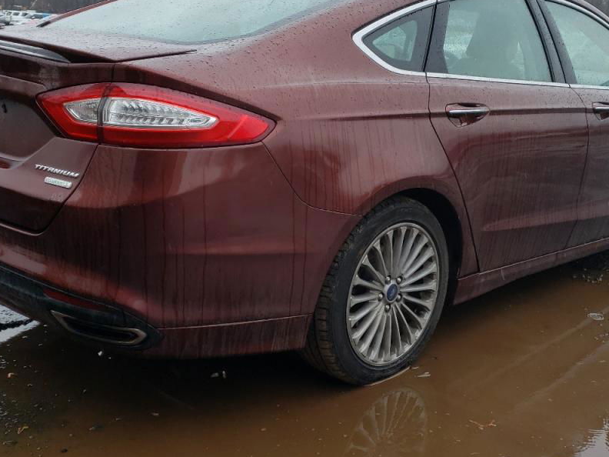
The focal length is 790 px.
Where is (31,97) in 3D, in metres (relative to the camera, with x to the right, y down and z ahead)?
(-0.85, -0.41, 2.50)

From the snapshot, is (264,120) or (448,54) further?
(448,54)

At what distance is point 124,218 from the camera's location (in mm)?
2339

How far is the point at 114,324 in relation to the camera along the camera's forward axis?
7.95 ft

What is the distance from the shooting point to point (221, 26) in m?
2.88

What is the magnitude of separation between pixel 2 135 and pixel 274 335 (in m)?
1.12

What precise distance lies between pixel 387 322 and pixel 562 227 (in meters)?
1.33

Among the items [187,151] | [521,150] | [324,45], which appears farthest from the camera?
[521,150]

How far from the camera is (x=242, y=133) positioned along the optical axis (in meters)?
2.42

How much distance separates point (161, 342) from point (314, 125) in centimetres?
85

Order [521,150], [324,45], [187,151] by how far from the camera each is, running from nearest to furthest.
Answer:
[187,151]
[324,45]
[521,150]

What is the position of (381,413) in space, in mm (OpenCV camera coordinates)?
(281, 673, 2892)

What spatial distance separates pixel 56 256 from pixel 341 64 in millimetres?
1161

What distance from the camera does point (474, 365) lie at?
3357 millimetres

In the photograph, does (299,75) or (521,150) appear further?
(521,150)

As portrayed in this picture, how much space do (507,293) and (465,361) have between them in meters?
1.02

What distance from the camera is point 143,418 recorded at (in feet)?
9.27

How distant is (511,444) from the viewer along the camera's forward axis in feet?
8.97

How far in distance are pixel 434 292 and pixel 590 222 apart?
4.47 feet

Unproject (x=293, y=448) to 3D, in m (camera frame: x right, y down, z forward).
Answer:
(-0.04, 0.73, 2.66)

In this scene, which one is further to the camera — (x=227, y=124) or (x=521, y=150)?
(x=521, y=150)

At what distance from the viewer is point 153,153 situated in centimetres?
232

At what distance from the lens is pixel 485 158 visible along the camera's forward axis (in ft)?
10.7
